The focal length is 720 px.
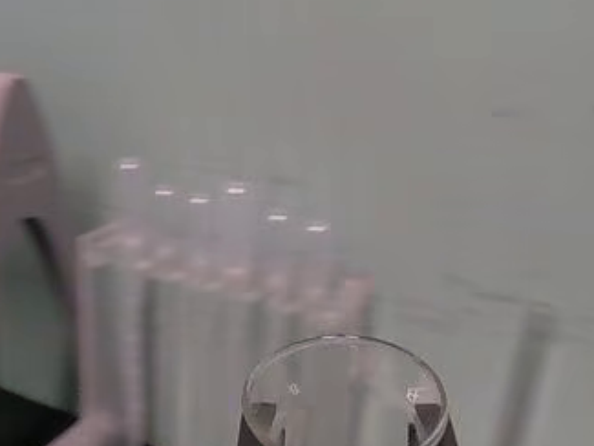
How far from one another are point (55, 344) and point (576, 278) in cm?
37.7

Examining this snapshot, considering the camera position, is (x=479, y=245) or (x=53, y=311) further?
(x=53, y=311)

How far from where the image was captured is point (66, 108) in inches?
18.80

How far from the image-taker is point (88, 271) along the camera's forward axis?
40.4cm

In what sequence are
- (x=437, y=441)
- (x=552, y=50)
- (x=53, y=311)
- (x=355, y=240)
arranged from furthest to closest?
(x=53, y=311), (x=355, y=240), (x=552, y=50), (x=437, y=441)

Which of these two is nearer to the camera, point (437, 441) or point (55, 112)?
point (437, 441)

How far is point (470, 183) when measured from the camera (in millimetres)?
369

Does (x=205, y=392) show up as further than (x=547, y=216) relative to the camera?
Yes

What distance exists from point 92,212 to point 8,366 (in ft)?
0.56

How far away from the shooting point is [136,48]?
438mm

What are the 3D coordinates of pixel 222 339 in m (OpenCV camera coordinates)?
(-0.048, 0.074, 0.466)

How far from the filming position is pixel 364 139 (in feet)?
1.27

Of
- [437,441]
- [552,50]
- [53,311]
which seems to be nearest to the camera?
[437,441]

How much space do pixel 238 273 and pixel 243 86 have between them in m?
0.11

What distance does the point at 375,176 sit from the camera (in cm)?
39.1

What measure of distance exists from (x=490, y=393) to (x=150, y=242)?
0.21m

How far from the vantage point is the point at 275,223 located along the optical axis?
1.194ft

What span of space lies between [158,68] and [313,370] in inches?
12.22

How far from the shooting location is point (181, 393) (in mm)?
495

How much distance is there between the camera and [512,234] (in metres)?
0.37

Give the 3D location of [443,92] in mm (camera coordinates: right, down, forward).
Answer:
(74, -66, 361)

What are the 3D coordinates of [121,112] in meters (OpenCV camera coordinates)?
(-0.111, -0.070, 0.458)

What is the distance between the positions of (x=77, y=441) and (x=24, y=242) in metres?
0.15
